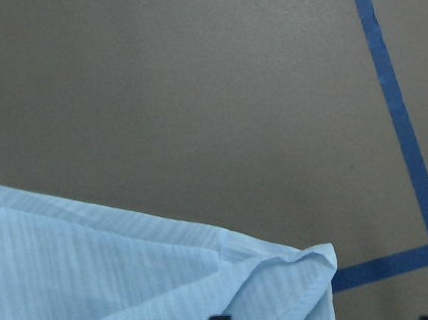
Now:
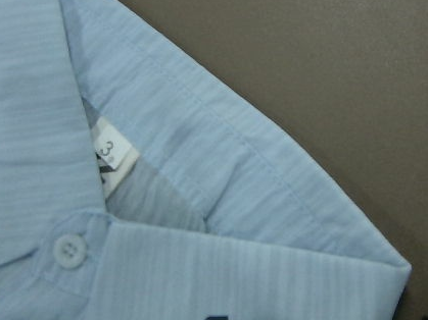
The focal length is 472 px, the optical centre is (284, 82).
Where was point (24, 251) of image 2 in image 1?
out of view
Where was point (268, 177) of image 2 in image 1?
out of view
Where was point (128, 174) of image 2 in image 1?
out of view
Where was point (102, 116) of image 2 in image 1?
out of view
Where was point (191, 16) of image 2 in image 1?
out of view
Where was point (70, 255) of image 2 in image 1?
out of view
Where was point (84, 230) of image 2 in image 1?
out of view
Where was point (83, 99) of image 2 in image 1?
out of view
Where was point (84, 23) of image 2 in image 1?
out of view
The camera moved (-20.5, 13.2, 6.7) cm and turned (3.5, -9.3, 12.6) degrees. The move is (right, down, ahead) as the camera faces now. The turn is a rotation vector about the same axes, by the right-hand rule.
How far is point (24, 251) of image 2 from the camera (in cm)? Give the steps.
Same point in image 1: out of view, so can't triangulate
Depth by eye ≈ 17.9 cm
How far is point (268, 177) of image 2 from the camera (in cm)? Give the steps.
Same point in image 1: out of view, so can't triangulate
Depth by eye ≈ 17.3 cm
